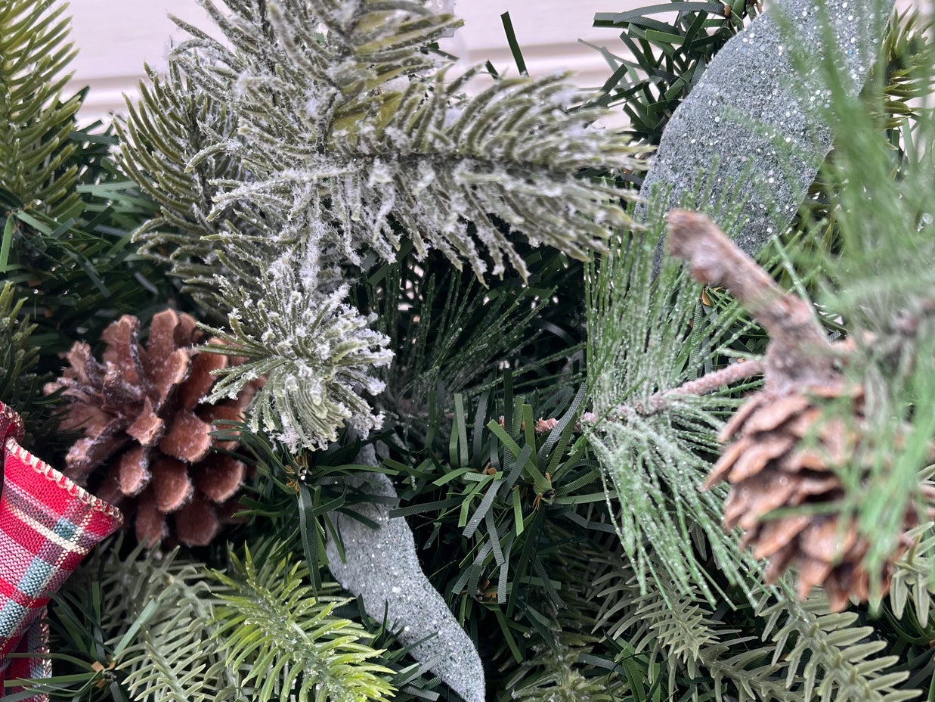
Q: What's the distance to the brown pinecone @ (791, 433) from the camera position (centimeters)?
A: 22 cm
Q: Determine whether the surface at (679, 418) is located at a distance greater than 18 cm from the camera.
A: yes
Q: How much distance separates the camera from the surface at (428, 492) (centimeters)?
A: 34 cm
Q: how far is the surface at (428, 492) from the brown pinecone @ (791, 433) in real life
[centimeters]
A: 14 cm
Q: Which one is more in the foreground, the surface at (401, 472) or the surface at (865, 172)?
A: the surface at (865, 172)
